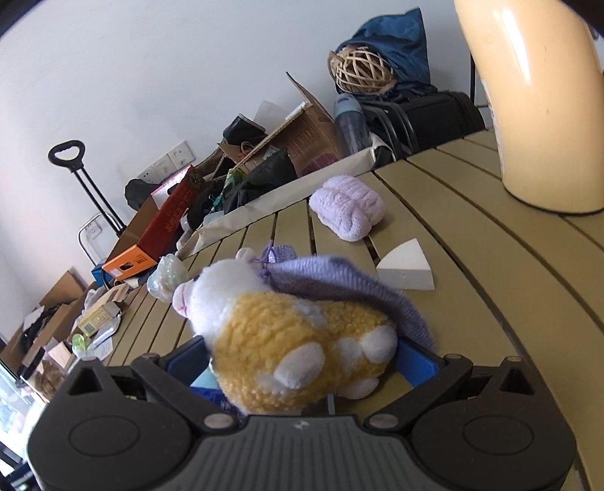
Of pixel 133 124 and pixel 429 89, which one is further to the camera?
pixel 133 124

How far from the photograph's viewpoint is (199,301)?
12.9 centimetres

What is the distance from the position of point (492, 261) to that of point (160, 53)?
116.6 centimetres

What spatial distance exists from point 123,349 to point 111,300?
0.196 metres

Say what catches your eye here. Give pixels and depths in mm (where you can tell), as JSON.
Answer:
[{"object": "tall cream bottle", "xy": [535, 101]}, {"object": "white foam wedge", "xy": [405, 270], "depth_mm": 192}]

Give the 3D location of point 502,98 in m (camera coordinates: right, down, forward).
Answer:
(0.167, -0.147, 0.156)

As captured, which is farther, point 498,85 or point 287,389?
point 498,85

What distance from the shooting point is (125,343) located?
0.371 metres

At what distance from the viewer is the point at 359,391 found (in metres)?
0.125

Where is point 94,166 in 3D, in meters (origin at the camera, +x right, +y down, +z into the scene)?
(-0.897, -0.457, 0.901)

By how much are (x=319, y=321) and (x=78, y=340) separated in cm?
61.0

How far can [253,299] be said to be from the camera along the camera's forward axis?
11.8 centimetres

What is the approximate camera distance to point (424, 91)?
0.622m

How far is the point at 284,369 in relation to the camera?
0.099 meters

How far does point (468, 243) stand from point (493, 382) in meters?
0.173

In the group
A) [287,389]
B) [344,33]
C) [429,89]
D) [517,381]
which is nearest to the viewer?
[517,381]

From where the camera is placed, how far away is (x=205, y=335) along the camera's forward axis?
120mm

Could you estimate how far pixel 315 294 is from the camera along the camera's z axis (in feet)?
0.424
